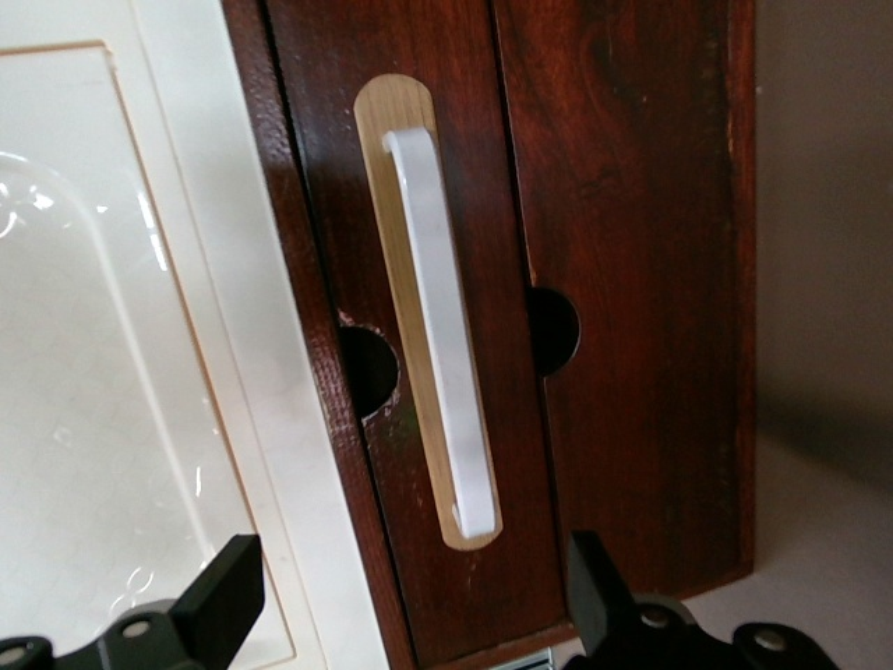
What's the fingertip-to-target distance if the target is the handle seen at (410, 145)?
approximately 11.8cm
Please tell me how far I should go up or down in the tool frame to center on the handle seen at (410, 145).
up: 11.3cm
